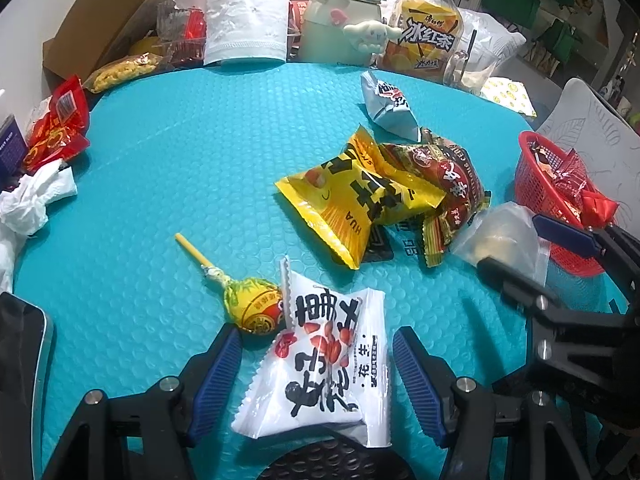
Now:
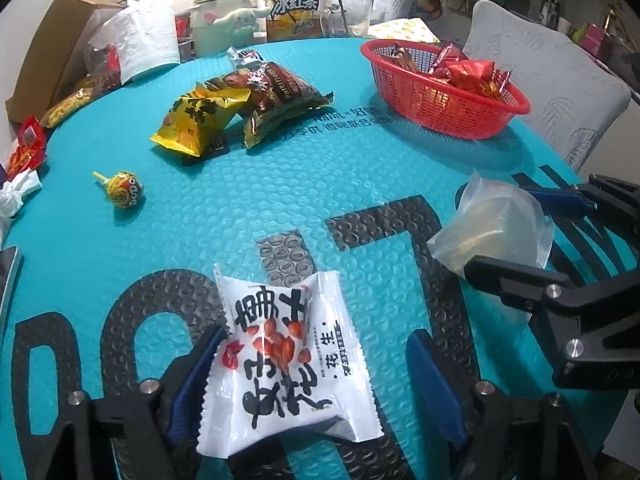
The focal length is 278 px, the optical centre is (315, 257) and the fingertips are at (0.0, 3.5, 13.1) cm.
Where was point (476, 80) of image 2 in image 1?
[600, 220]
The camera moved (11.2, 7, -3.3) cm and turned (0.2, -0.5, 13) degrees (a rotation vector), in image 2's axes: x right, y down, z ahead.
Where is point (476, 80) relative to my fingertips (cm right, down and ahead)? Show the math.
Match in image 1: (600, 220)
Lens distortion: too large to triangulate
Depth by eye ≈ 18.7 cm
Right of the camera ≈ 15.0 cm
Down from the camera ≈ -16.6 cm
Offset = (right, down, depth) - fingertips = (15.0, -16.6, 18.7) - (0.0, 3.5, 13.1) = (15.0, -20.1, 5.6) cm
Would the fingertips close on that exact spot? no
